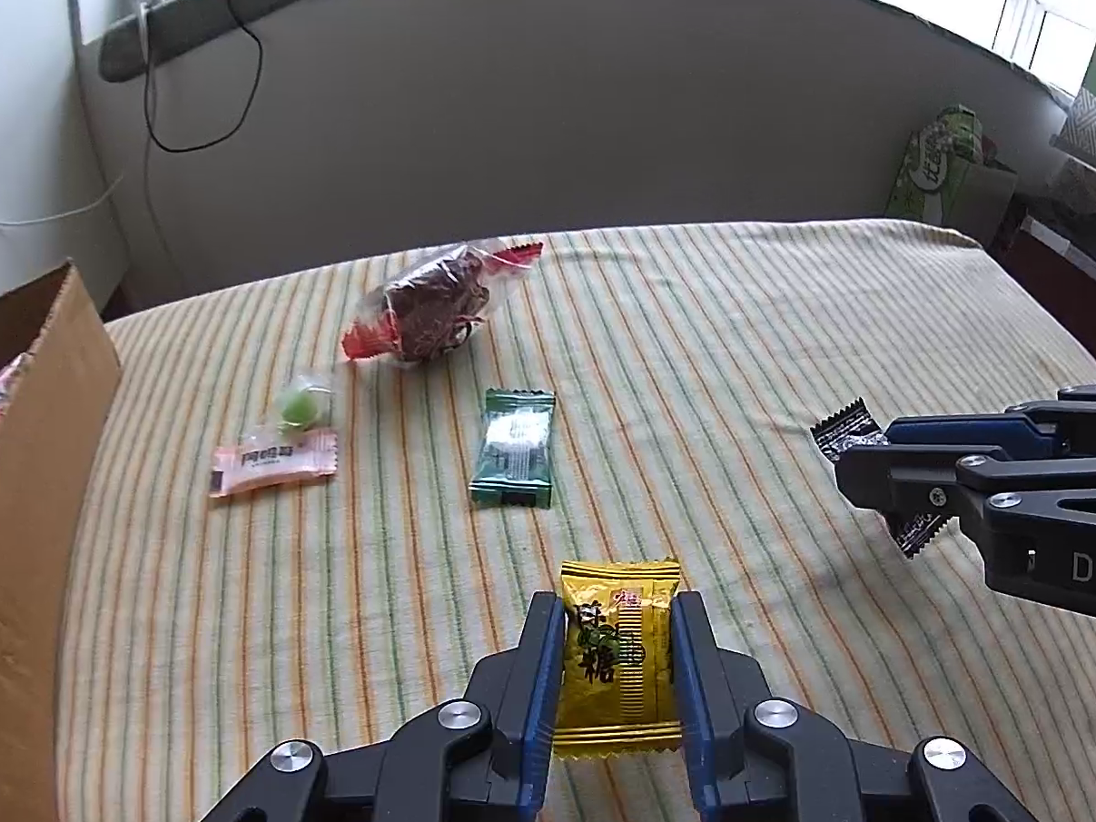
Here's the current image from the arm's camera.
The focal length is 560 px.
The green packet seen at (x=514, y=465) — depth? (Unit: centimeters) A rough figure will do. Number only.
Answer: 17
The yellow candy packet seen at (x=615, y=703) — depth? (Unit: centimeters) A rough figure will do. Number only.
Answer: 11
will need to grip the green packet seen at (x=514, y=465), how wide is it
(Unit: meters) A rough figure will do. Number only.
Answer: 0.02
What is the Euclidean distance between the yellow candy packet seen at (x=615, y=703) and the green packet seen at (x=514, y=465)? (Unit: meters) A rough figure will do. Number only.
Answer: 0.09
